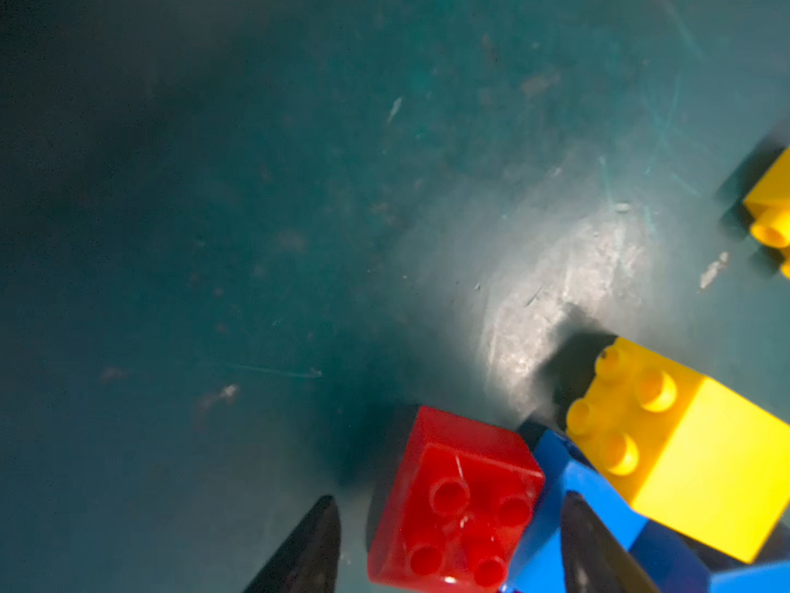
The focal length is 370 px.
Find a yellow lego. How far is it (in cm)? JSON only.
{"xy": [704, 463], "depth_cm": 8.4}
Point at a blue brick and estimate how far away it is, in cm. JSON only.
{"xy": [537, 569], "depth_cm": 9.4}
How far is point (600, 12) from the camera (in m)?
0.091
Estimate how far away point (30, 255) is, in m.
0.084
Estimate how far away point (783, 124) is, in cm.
10.4
